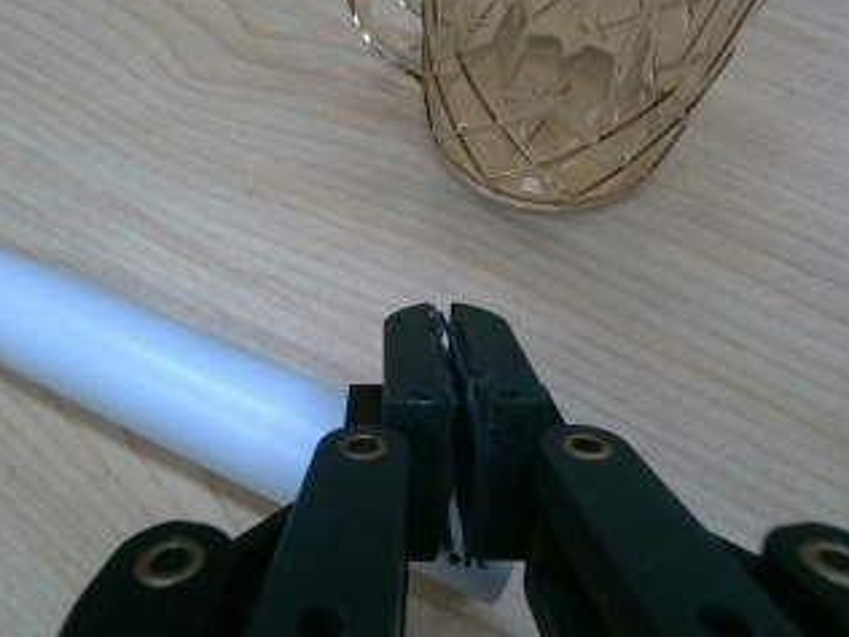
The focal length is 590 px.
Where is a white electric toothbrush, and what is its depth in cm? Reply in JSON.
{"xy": [92, 348], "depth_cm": 12.5}
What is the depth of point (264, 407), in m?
0.097
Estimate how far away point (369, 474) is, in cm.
6.5
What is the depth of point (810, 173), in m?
0.160
